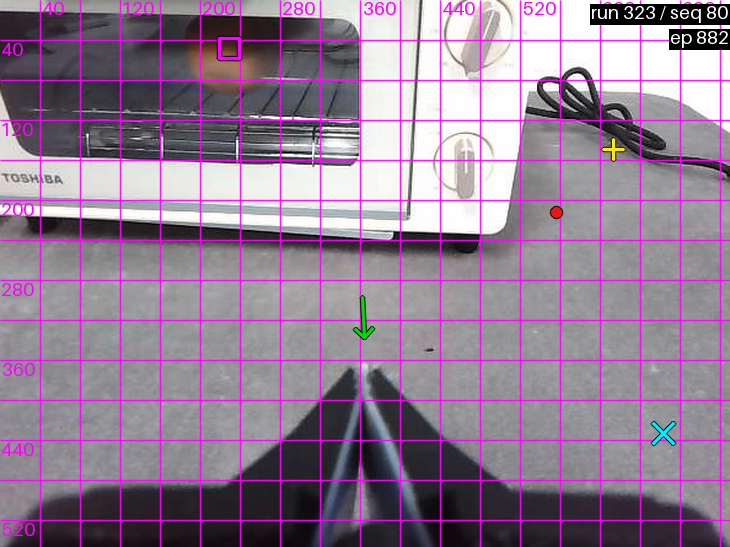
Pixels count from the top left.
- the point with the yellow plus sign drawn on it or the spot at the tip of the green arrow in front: The spot at the tip of the green arrow.
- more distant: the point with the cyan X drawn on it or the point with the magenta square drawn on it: The point with the magenta square drawn on it.
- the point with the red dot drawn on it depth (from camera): 46 cm.
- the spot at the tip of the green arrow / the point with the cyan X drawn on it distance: 16 cm.
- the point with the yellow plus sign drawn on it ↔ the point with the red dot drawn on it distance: 17 cm.
